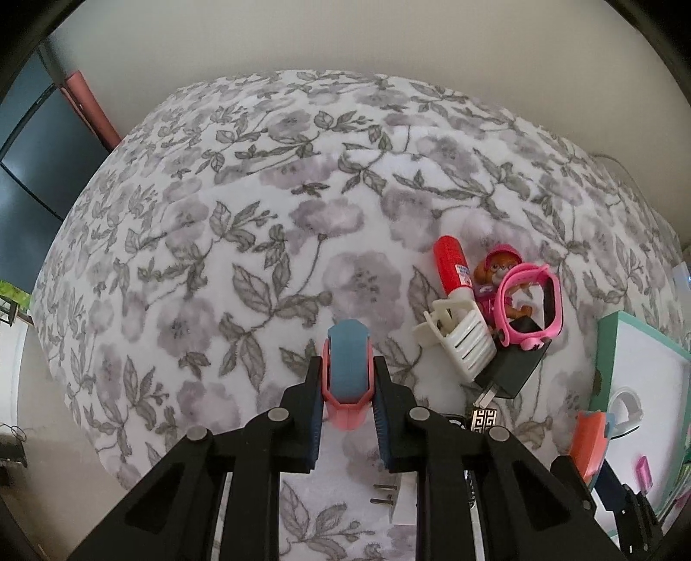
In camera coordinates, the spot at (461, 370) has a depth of 14.9 centimetres.
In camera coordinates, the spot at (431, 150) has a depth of 24.6 centimetres.
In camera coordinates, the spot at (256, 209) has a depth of 23.9 centimetres.
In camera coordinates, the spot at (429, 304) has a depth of 19.5 centimetres.
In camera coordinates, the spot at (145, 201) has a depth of 27.6 centimetres.
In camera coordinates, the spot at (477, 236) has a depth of 20.2 centimetres.
